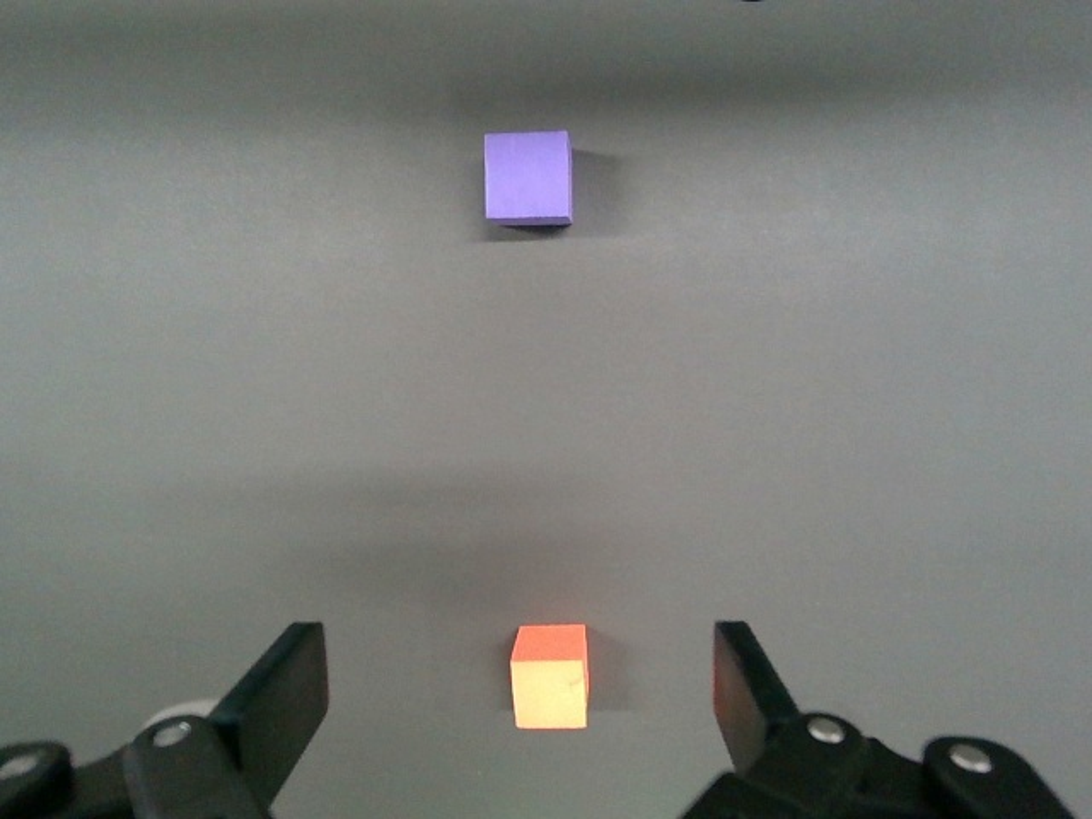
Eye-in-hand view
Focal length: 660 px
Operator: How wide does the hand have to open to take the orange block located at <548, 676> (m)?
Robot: 0.065
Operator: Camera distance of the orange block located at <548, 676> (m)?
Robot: 0.545
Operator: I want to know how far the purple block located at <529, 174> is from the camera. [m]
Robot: 0.483
